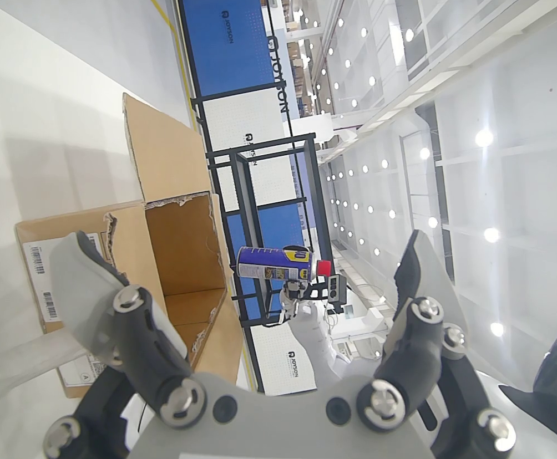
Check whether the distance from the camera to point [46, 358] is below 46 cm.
Yes
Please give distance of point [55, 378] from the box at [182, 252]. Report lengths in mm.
About 321 mm
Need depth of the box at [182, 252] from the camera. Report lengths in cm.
About 60.7 cm
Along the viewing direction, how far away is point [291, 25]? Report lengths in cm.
About 568.5 cm
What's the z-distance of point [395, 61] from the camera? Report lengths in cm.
About 472.5 cm
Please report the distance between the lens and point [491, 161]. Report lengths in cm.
About 400.3 cm
